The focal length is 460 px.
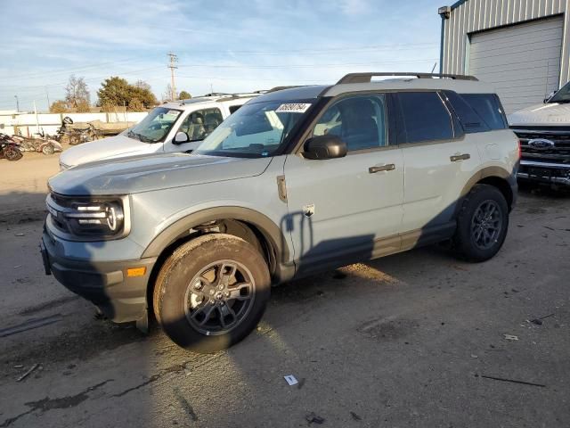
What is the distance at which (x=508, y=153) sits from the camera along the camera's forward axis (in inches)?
200

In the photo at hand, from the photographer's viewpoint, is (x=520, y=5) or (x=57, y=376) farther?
(x=520, y=5)

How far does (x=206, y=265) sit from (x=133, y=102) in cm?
5672

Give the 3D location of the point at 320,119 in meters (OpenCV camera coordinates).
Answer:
(0.29, -0.79, 3.83)

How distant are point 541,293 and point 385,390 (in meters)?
2.23

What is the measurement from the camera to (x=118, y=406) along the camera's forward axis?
9.14 ft

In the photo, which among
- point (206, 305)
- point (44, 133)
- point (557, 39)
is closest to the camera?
point (206, 305)

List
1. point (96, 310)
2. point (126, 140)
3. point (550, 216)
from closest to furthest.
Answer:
point (96, 310) → point (550, 216) → point (126, 140)

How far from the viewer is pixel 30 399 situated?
113 inches

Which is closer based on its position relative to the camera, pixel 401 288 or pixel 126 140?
pixel 401 288

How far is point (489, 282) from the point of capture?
4.56 meters

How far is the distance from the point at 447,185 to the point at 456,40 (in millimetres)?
14058

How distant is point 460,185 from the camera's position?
185 inches

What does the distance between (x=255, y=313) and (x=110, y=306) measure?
1.04 m

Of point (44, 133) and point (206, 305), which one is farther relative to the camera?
point (44, 133)

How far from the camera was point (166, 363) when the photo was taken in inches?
128

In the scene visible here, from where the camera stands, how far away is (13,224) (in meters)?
7.70

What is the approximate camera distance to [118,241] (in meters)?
2.96

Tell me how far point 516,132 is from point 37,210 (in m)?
9.17

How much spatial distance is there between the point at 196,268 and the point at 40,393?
1245 mm

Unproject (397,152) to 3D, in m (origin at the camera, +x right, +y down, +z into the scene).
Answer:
(1.03, -0.56, 4.19)

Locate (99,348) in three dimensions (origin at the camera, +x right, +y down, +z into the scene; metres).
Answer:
(-1.41, 1.02, 3.50)

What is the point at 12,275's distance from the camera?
16.8 feet
